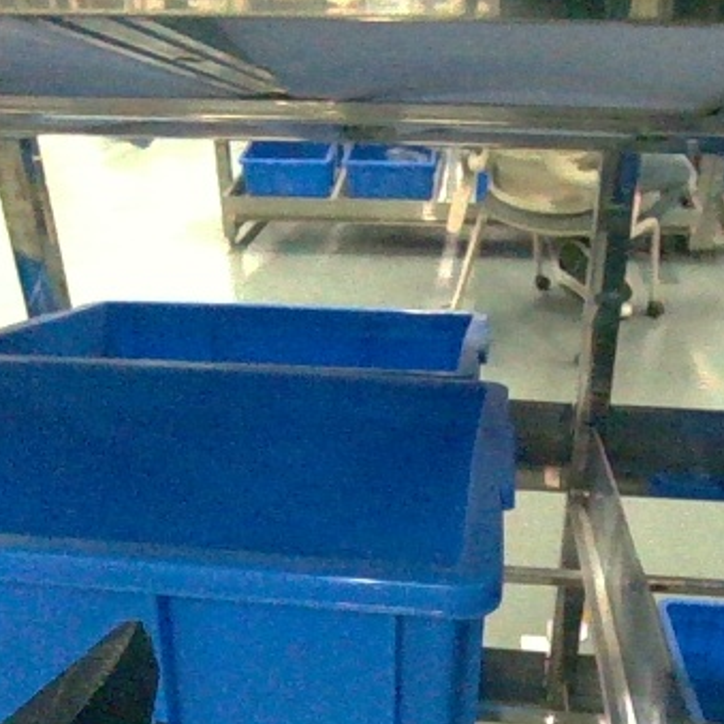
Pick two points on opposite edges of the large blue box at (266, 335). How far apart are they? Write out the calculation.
Actual span: about 47.2 cm
Edges: (21, 324), (486, 346)
Apparent span = sqrt((486 - 21)^2 + (346 - 324)^2) = 466 px
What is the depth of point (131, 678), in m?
0.09
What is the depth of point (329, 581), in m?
0.34
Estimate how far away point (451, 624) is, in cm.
35.1
